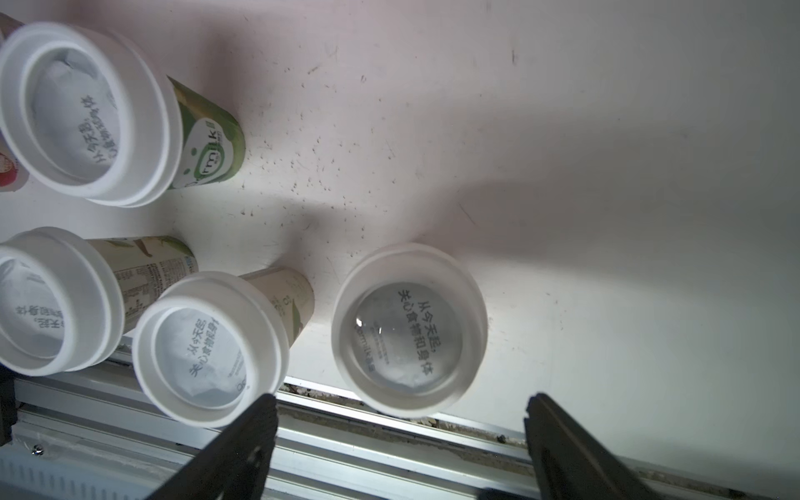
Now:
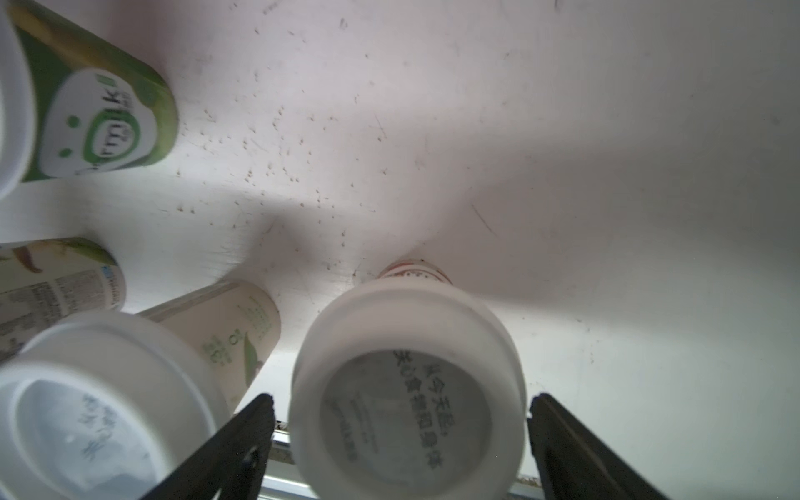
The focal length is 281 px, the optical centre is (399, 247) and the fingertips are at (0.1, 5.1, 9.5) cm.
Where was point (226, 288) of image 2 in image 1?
[277, 269]
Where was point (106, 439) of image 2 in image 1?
[204, 363]
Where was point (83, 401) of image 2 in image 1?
[192, 334]
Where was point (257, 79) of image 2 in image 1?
[302, 118]
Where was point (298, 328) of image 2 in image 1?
[328, 303]
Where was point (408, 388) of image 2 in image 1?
[408, 319]
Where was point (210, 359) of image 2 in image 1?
[274, 307]
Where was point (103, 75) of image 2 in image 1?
[208, 121]
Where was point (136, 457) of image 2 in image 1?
[223, 376]
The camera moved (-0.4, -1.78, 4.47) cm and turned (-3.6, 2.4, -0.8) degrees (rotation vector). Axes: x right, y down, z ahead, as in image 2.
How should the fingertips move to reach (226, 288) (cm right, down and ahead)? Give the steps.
In image 1: (277, 269)
Lens distortion: small
Without the rotation = (277, 269) rotated by (3.6, -2.4, 0.8) degrees = (263, 250)
Disparity in y = 250 - 288 = -38 px
Pixels from centre = 250 - 247 = 3 px
Depth = (focal length * move down - pixels from centre * move ahead) / disparity = (281 * (-1.78) - 3 * 4.47) / (-38) = (-500.18 - 13.41) / (-38) = -513.59 / (-38) = 13.5 cm
Right of the camera ~ -8.4 cm
Down from the camera ~ 1.8 cm
Offset = (right, down, depth) - fingertips = (-8.4, 1.8, 13.5) - (0.1, 5.1, 9.5) = (-8.5, -3.3, 4.0) cm
If I closed now, would that point be between the fingertips? no
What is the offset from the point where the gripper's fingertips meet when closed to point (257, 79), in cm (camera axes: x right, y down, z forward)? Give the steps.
In image 1: (302, 118)
Lens distortion: small
Without the rotation = (302, 118) rotated by (3.6, -2.4, 0.8) degrees = (287, 92)
Disparity in x = 287 - 257 = 30 px
Pixels from centre = 287 - 399 = -112 px
Depth = (focal length * move right - pixels from centre * move ahead) / disparity = (281 * (-0.4) - (-112) * 4.47) / 30 = (-112.4 - (-500.64)) / 30 = 388.24 / 30 = 12.9 cm
Right of the camera ~ -6.5 cm
Down from the camera ~ -7.2 cm
Offset = (right, down, depth) - fingertips = (-6.5, -7.2, 12.9) - (0.1, 5.1, 9.5) = (-6.6, -12.3, 3.4) cm
If I closed now, would that point be between the fingertips? no
